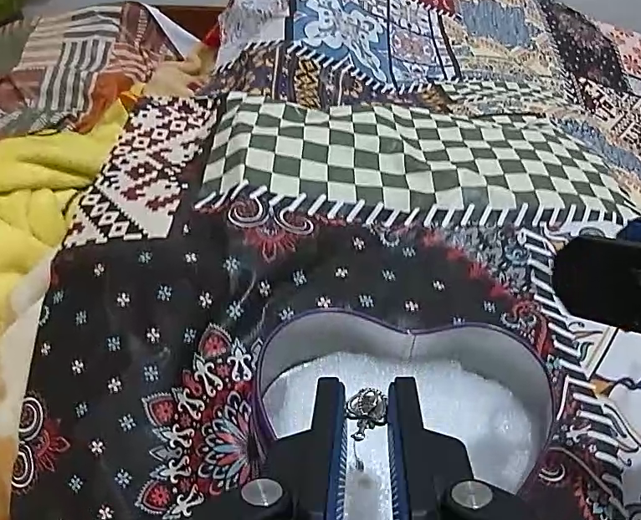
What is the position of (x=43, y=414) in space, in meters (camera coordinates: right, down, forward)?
(-0.123, 0.066, 0.195)

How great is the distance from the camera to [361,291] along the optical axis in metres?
0.227

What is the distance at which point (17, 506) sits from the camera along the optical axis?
173 mm

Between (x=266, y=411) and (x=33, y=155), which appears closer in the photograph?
(x=266, y=411)

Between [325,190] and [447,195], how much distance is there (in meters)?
0.067

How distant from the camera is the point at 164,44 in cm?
84.0

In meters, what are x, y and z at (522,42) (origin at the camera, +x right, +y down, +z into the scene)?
(0.278, -0.309, 0.637)

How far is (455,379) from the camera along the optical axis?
0.566ft

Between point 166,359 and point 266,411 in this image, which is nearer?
point 266,411

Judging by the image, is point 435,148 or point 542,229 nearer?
point 542,229

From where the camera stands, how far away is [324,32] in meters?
0.508

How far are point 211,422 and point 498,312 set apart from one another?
0.137 meters

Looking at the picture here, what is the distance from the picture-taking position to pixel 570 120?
15.99 inches

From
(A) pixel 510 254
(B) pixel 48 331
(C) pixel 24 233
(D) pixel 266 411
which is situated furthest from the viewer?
(C) pixel 24 233

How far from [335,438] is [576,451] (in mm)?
133

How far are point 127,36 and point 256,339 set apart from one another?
83.2 centimetres

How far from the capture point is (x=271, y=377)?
0.164m

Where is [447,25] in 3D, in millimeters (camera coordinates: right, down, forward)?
(167, -321, 634)

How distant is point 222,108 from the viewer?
32.7 cm

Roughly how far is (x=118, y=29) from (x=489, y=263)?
850mm

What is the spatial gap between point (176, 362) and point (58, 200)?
19.7cm

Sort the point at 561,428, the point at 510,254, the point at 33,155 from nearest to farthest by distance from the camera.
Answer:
the point at 561,428
the point at 510,254
the point at 33,155

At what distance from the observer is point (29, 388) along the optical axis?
0.202m
